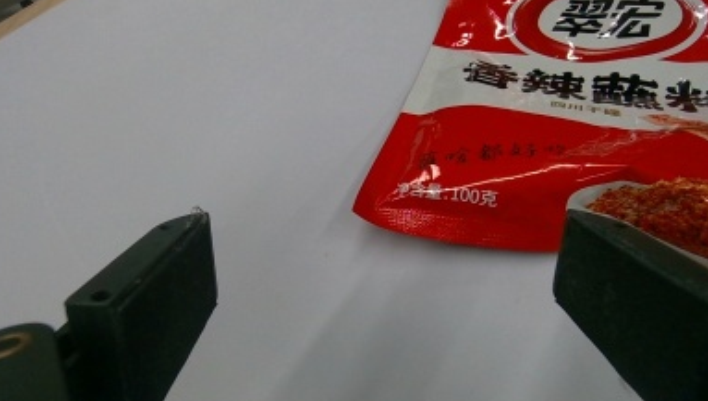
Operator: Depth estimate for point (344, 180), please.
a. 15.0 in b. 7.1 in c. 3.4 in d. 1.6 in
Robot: b
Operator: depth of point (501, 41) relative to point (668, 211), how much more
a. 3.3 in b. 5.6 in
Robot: a
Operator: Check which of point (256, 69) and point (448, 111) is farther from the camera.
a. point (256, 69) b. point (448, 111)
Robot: a
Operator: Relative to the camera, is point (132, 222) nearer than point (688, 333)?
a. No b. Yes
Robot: a
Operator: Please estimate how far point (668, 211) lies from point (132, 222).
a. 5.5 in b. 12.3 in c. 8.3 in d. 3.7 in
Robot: c
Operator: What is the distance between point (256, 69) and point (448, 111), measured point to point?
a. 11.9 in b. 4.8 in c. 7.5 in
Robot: b
